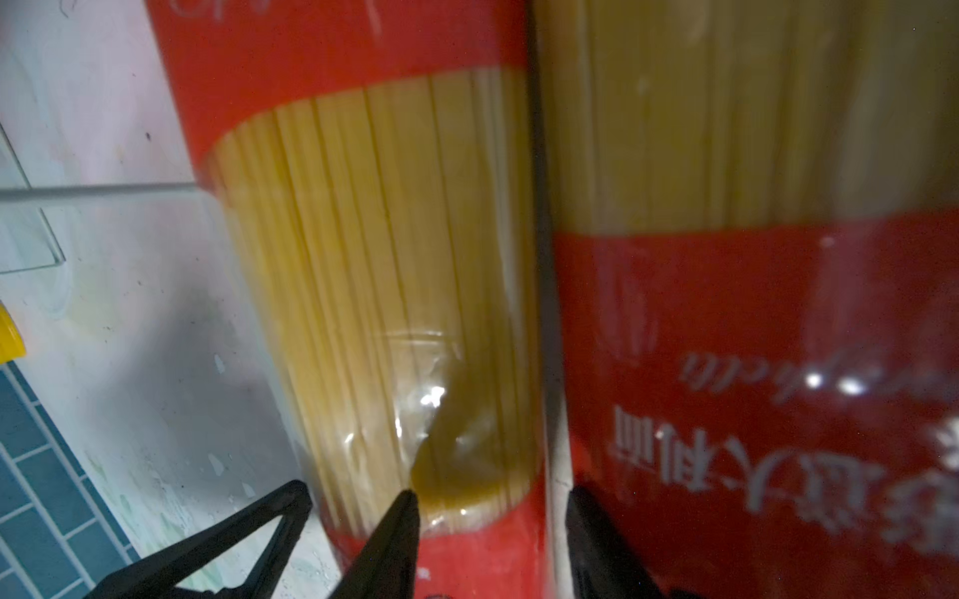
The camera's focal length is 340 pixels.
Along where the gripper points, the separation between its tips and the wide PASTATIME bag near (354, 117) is 1.1 centimetres.
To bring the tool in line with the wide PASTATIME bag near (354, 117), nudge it left.
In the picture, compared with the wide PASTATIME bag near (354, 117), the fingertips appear lower.
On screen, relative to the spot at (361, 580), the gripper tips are higher.
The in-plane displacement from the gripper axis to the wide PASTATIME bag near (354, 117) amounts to 2.5 centimetres to the left and 8.9 centimetres up.
